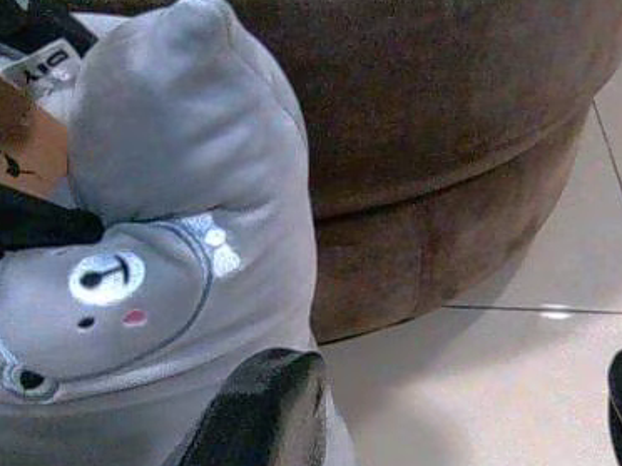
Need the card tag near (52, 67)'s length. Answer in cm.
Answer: About 2.4 cm
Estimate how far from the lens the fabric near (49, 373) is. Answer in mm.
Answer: About 245 mm
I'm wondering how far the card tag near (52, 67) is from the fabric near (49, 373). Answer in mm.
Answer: About 107 mm
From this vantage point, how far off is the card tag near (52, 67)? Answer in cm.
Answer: About 22.4 cm
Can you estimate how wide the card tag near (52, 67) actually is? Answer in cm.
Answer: About 1.3 cm
